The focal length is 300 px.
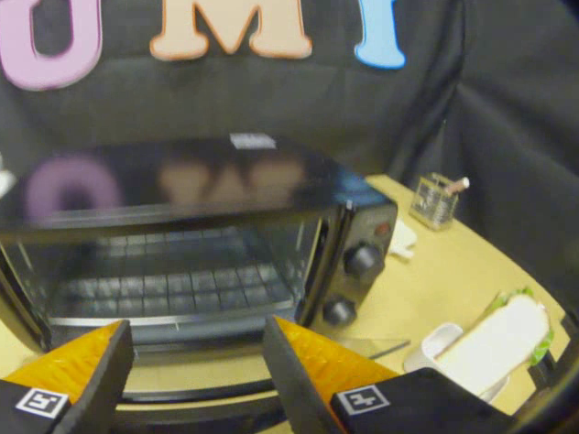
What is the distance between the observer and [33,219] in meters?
0.14

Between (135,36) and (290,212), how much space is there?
55.5 cm

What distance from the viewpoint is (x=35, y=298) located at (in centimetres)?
17.0

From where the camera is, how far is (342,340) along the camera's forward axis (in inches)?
12.38

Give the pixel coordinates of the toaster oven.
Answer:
[180,231]

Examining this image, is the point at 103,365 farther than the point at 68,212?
No

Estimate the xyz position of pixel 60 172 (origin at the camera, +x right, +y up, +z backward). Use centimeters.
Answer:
(-21.0, 4.8, -21.8)

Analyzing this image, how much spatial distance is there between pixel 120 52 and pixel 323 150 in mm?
530

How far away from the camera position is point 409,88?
719 millimetres

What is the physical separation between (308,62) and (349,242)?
1.819 ft

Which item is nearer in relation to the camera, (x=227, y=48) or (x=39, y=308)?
(x=39, y=308)

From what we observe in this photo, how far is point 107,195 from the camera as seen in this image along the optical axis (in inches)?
7.18

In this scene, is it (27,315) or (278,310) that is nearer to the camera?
(27,315)

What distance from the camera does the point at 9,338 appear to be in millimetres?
207

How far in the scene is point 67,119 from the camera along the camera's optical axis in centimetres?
47.7

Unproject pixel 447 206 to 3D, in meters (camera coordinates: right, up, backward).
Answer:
(0.331, 0.020, -0.559)

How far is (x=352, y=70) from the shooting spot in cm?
63.4

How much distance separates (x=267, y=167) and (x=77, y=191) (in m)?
0.16
